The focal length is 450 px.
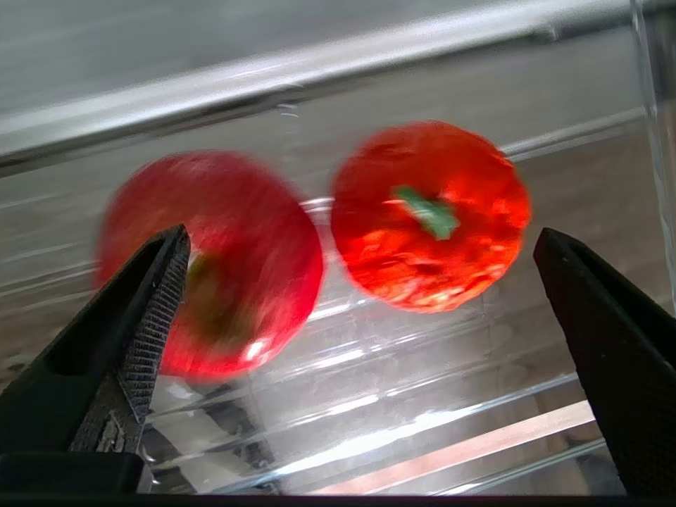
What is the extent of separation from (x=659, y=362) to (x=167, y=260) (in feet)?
0.32

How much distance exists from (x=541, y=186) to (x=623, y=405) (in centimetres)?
19.6

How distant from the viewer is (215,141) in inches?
9.48

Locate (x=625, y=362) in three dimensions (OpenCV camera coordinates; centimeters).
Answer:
(5.3, 2.0, 8.3)

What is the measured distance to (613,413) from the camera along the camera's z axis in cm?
8.7

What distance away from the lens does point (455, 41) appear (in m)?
0.24

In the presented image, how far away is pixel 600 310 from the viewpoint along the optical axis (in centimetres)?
9.1

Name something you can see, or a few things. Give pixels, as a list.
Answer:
- drawer [368, 401]
- orange-red fruit [430, 214]
- apple [213, 261]

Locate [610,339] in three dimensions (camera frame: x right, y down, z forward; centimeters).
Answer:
(5.2, 1.6, 8.7)

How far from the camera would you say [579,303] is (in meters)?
0.10

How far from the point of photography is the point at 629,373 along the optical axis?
3.23 inches

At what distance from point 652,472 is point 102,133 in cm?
25.0

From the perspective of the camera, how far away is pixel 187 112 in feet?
0.76

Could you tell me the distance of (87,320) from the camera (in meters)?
0.08

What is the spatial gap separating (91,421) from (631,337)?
0.302ft
